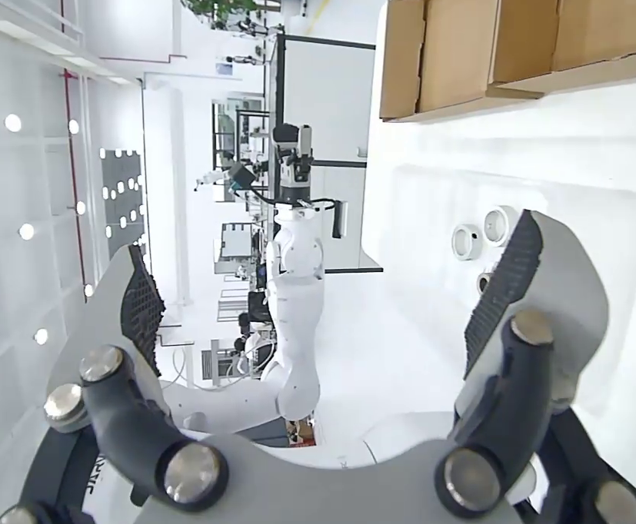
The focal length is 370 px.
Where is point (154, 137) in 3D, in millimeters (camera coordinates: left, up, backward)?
(2636, 1949, -5740)

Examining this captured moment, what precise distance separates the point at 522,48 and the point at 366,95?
0.84 m

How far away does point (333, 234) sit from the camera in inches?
47.88

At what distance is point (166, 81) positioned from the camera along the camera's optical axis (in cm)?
559.3

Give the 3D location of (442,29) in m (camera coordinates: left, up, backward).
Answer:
(-0.192, 0.368, -0.539)

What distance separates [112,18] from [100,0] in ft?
0.98

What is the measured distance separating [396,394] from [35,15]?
6.09 m

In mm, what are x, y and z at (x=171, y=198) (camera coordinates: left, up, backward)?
(2471, 1020, -6060)

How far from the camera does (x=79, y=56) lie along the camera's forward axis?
4.73 m

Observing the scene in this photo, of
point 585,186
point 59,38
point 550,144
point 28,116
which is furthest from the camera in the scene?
point 28,116

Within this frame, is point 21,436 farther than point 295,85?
Yes

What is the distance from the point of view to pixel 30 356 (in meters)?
5.16

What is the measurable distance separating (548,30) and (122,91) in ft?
22.11

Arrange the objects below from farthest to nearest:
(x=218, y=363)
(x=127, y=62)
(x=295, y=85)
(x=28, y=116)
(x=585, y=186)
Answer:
(x=218, y=363) > (x=127, y=62) > (x=28, y=116) > (x=295, y=85) > (x=585, y=186)

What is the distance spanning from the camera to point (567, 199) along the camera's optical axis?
33.5cm

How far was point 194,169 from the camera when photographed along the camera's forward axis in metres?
5.98

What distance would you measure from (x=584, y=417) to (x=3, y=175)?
19.550 ft

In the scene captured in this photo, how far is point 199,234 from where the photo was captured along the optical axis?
624.6 cm

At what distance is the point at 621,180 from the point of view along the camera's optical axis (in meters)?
0.28

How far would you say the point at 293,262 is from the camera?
684 mm

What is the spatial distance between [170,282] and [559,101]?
22.317ft

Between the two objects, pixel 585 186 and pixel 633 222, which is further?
pixel 585 186

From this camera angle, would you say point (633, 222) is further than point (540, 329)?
Yes
